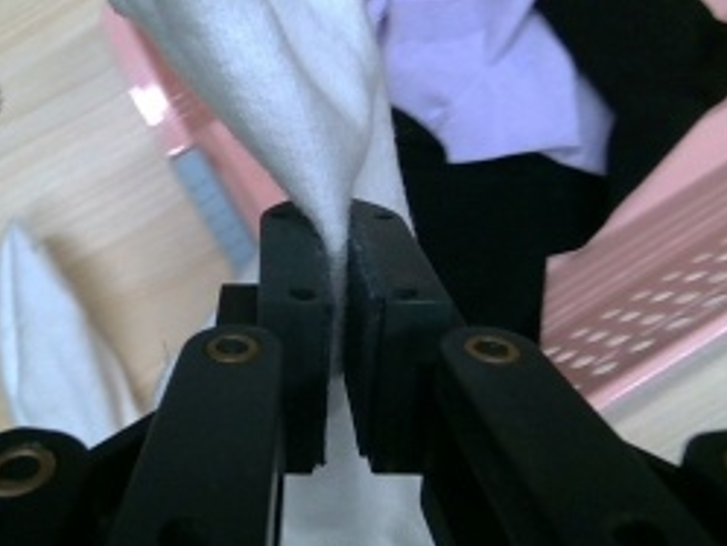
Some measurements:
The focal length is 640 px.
basket position in the image - [716, 255]
